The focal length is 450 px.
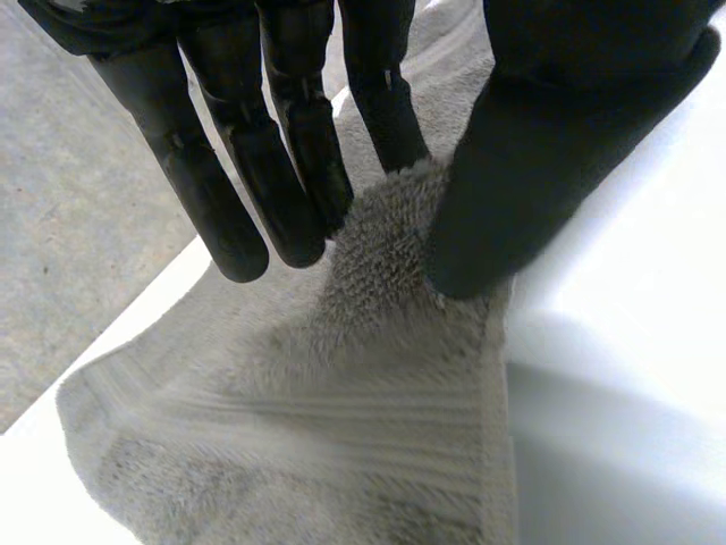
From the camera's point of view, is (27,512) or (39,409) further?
(39,409)

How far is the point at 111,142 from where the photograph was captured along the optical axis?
573mm

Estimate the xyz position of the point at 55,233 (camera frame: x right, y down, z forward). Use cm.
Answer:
(-38.2, -5.3, 54.5)

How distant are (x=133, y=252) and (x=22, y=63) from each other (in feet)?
0.812

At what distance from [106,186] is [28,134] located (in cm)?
9.6

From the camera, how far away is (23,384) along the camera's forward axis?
1.765 ft

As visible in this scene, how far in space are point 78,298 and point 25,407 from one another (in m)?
0.143

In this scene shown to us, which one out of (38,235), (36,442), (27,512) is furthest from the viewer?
(38,235)

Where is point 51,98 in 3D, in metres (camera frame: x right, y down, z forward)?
(-0.377, -0.215, 0.533)

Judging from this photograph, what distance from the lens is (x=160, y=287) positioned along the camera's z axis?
0.568 metres

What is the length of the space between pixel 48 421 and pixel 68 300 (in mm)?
165

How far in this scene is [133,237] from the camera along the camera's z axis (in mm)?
597

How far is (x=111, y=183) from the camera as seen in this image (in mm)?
577

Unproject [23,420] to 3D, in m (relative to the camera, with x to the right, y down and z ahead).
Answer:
(-0.399, 0.169, 0.516)

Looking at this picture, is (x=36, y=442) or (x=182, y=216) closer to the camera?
(x=36, y=442)

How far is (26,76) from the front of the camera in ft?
1.697

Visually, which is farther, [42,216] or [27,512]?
[42,216]

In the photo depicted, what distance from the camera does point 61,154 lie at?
54.3 cm

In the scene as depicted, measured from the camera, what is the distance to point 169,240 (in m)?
0.624

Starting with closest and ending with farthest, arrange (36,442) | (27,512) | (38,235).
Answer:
(27,512) < (36,442) < (38,235)

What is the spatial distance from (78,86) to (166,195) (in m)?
0.162

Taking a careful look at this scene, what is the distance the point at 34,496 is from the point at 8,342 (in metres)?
0.266

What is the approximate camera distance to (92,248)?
0.570 m
